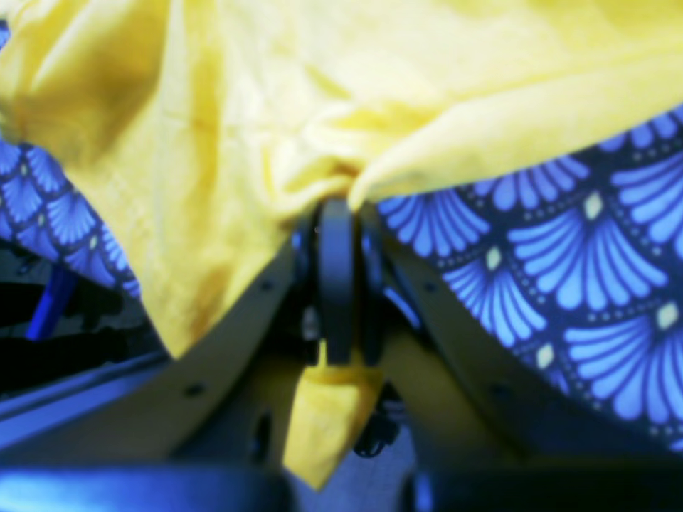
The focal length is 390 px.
[request] Depth-wise, how much farther is point 53,242 than point 441,327, in millimeters? Format: JSON
[reply] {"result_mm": 134}
[request] Given 160 millimetres, is point 452,343 nearer the camera than that? Format: JSON
[reply] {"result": true}
[request] Compute the depth of point 71,196 in camera coordinates. Report lengths in millimeters. Format: JSON
[reply] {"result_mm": 198}
[request] Give me the depth of point 269,326. Report lengths in millimeters. Format: JSON
[reply] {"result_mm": 73}
[request] How far does the camera sit from point 511,363, in millimeters? Format: JSON
[reply] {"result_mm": 64}
